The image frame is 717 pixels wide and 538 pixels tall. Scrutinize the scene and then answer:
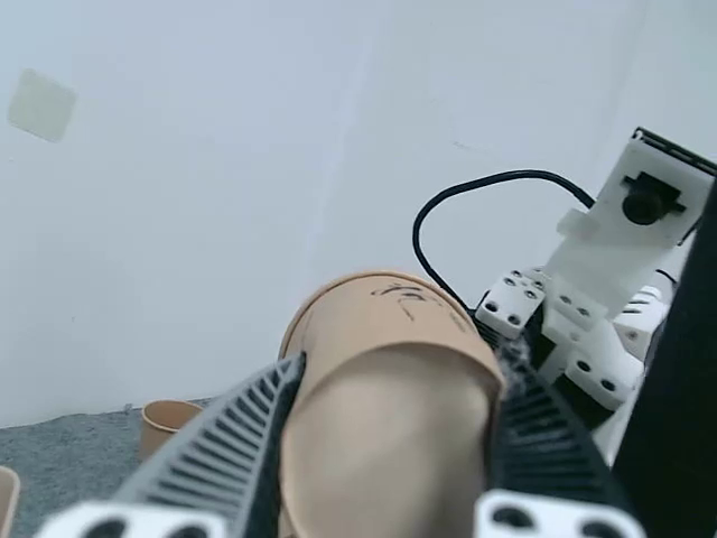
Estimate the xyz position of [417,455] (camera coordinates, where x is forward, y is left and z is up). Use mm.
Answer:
(97, -13, -37)

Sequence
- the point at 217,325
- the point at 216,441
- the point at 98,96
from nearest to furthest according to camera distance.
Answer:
1. the point at 216,441
2. the point at 98,96
3. the point at 217,325

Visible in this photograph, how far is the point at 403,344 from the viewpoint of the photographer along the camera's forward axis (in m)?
0.098

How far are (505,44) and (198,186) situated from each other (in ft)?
1.578

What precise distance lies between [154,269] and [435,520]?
61.8 centimetres

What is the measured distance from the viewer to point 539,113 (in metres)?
0.815

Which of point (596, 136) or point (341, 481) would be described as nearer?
point (341, 481)

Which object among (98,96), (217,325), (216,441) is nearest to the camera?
(216,441)

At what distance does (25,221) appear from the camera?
545mm

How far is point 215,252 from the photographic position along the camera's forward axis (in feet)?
2.282

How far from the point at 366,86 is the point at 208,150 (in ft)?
0.760

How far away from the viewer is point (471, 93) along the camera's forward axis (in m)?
0.757

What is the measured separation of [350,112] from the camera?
70.3 centimetres

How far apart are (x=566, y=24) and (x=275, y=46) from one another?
45.0cm

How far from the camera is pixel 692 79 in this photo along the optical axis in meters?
0.882

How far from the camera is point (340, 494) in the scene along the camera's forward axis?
9.6 cm

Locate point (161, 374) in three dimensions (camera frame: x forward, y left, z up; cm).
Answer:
(70.6, 25.6, -15.5)

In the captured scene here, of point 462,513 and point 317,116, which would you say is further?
point 317,116

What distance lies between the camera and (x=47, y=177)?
538 mm

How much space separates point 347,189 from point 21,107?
1.367 ft

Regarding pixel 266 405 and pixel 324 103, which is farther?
pixel 324 103

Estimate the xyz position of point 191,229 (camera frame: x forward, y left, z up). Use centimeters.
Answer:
(65.8, 20.2, 4.3)
